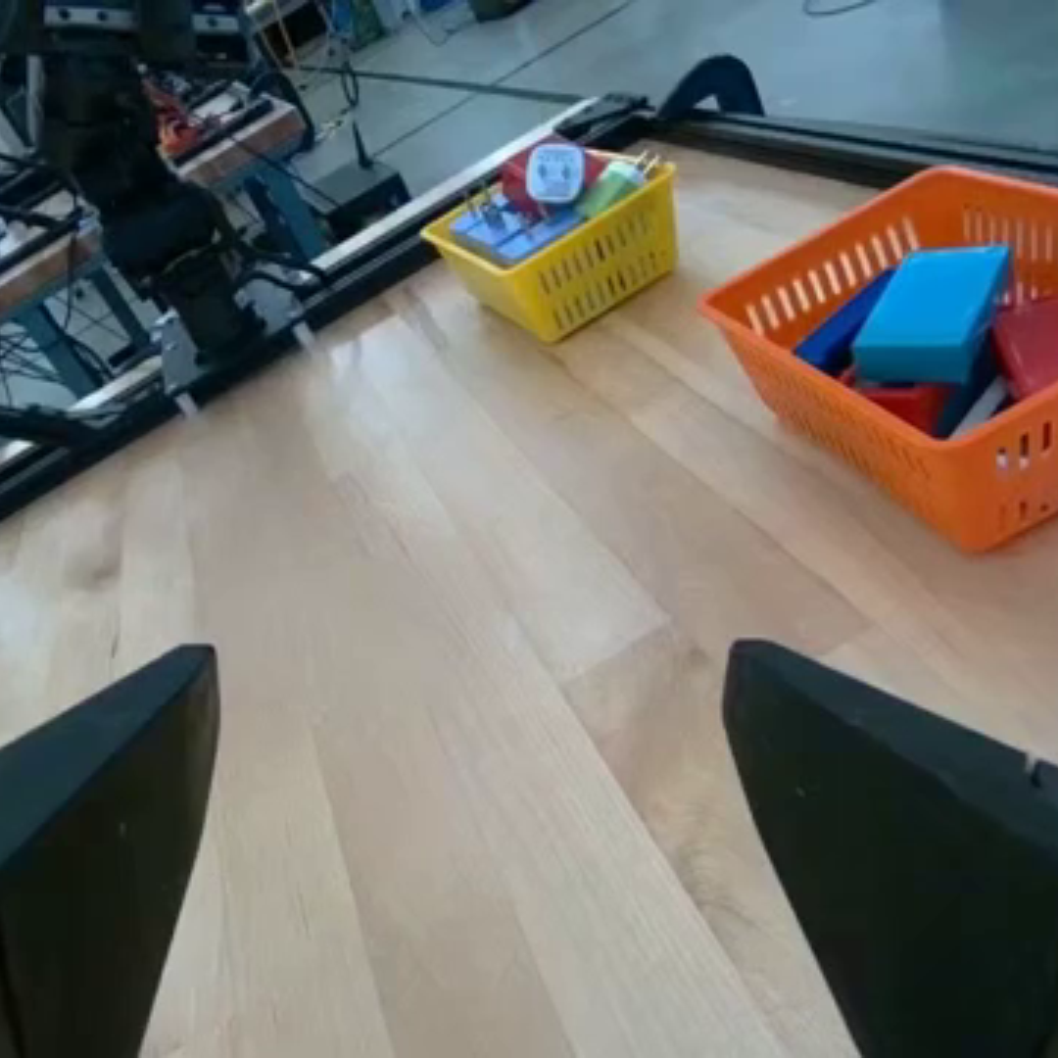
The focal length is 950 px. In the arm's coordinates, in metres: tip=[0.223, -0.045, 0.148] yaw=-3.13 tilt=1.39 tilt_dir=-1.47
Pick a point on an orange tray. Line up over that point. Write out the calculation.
Orange tray: pixel (1030, 465)
Where the gripper would land: below the image
Offset right in the image ≈ 0.128 m
Offset up in the image ≈ 0.155 m
Image right, in the arm's axes = (cos(yaw), sin(yaw)) = (cos(-3.13), sin(-3.13)) = (-1.000, -0.012)
Image up, in the arm's axes = (-sin(yaw), cos(yaw)) = (0.012, -1.000)
Move = offset right × image right + offset up × image up = 0.128 × (-1.000, -0.012) + 0.155 × (0.012, -1.000) = (-0.126, -0.157) m
Goal = tip + move = (0.223, -0.045) + (-0.126, -0.157) = (0.097, -0.202) m
Length of the move = √((-0.126)² + (-0.157)²) = 0.201 m
Lined up to begin with (within 0.02 m)? 0.201 ≥ 0.02, so no
